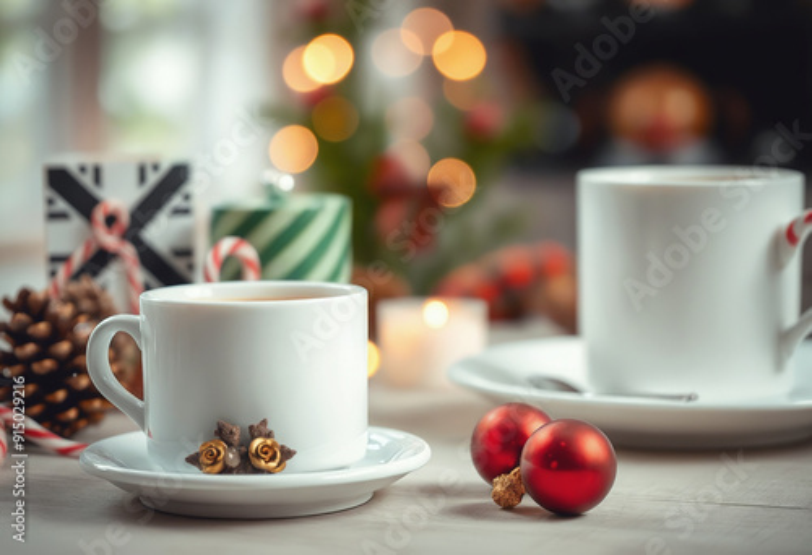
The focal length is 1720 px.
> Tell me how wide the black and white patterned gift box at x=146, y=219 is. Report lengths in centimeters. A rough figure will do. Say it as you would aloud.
Eight centimetres
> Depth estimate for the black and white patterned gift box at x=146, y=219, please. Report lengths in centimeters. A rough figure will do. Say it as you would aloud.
Ninety-three centimetres
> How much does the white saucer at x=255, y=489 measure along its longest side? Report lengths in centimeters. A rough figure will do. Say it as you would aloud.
Thirteen centimetres
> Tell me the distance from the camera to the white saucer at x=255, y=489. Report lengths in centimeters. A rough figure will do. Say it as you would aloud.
Sixty-seven centimetres
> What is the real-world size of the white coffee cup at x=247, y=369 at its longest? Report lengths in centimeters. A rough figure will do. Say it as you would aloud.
Eleven centimetres
